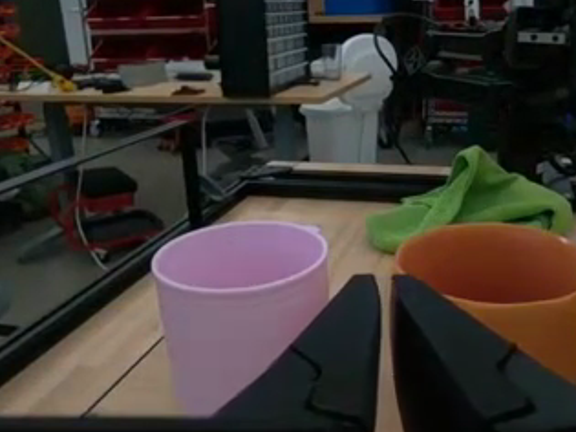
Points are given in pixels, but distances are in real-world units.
[request] I want to know how far the spot at pixel (117, 57) is from the spot at pixel (106, 127).
[reply] 2.0 ft
[request] I want to know how far the spot at pixel (90, 248) is from the spot at pixel (79, 271).
[reply] 0.5 ft
[request] I want to know how far the spot at pixel (10, 134) is from the spot at pixel (61, 357).
[reply] 10.7 ft
[request] what is distance of the spot at pixel (61, 357) to the camera
[reply] 1.6 ft
[request] Quick one: depth of the spot at pixel (117, 57)?
[reply] 15.7 ft
[request] Who's closer to the camera, the spot at pixel (103, 44) or the spot at pixel (90, 248)?
[reply] the spot at pixel (90, 248)
